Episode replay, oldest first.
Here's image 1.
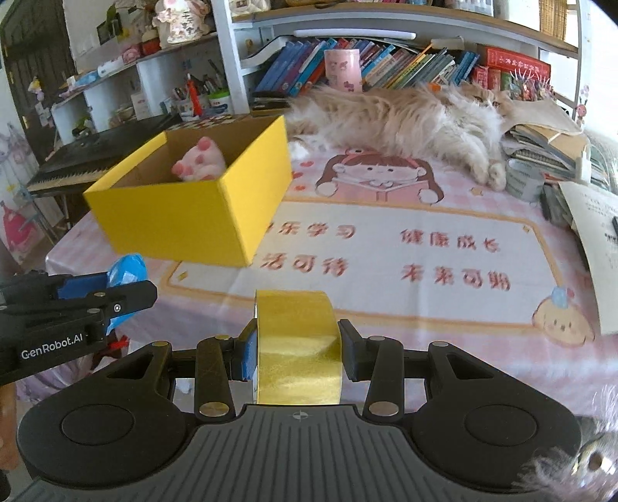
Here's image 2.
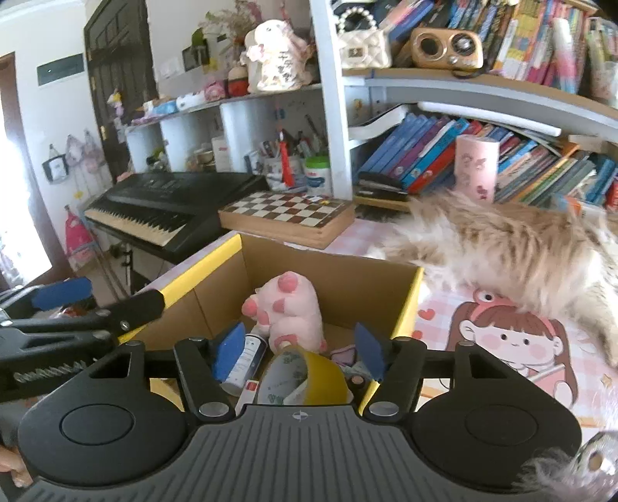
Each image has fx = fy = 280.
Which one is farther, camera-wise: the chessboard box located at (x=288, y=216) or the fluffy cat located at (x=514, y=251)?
The chessboard box.
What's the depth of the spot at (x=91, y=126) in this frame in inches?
~70.1 in.
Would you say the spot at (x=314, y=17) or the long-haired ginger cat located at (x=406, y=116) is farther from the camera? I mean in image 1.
The spot at (x=314, y=17).
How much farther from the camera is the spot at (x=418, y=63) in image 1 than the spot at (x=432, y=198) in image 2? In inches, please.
4.7 in.
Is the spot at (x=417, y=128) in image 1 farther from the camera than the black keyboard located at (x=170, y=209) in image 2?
No.
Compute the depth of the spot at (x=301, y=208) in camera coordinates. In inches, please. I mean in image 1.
~16.0 in.
